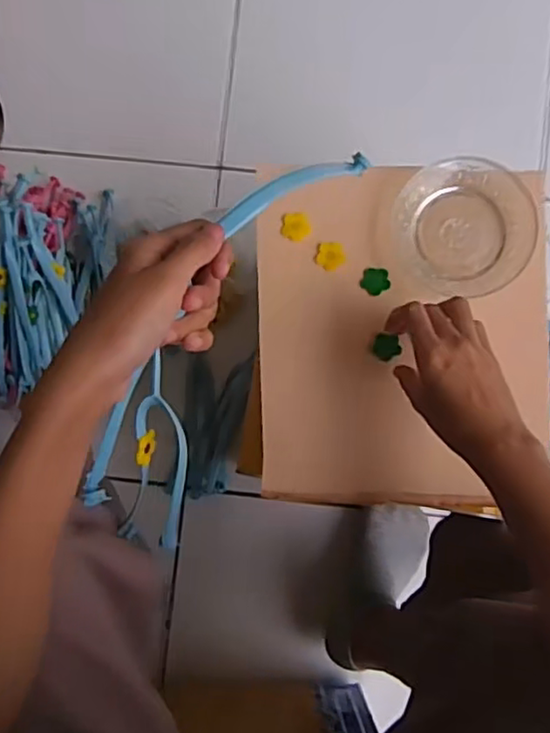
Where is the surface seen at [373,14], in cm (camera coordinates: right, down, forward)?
(12.7, -45.7, 88.0)

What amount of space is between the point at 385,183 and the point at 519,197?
10.7cm

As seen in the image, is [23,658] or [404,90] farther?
[404,90]

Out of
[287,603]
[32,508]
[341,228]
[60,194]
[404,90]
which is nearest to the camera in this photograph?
[32,508]

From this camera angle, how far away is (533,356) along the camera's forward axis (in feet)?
1.717

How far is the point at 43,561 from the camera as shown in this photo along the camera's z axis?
0.327 m

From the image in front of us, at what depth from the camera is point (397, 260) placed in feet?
1.789

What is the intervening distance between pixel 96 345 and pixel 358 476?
28.4 cm

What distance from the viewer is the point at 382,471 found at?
524mm

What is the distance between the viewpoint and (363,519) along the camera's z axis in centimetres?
71.8

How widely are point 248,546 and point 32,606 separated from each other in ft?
1.399

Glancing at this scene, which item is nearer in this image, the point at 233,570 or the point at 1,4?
the point at 233,570

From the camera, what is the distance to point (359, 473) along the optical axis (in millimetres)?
524

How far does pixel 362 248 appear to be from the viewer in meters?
0.549

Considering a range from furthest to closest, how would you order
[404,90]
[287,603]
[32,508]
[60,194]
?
[404,90], [60,194], [287,603], [32,508]

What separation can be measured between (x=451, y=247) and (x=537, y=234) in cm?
6.5

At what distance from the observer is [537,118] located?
839mm

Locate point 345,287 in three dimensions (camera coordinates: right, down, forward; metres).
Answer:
(0.059, -0.066, 0.548)

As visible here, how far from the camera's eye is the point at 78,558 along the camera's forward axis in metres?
0.388

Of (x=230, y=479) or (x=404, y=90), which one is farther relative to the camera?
(x=404, y=90)

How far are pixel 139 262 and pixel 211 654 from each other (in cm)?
54.0

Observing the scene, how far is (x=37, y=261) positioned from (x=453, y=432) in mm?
481

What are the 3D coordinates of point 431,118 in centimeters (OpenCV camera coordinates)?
(20.7, -32.9, 89.2)
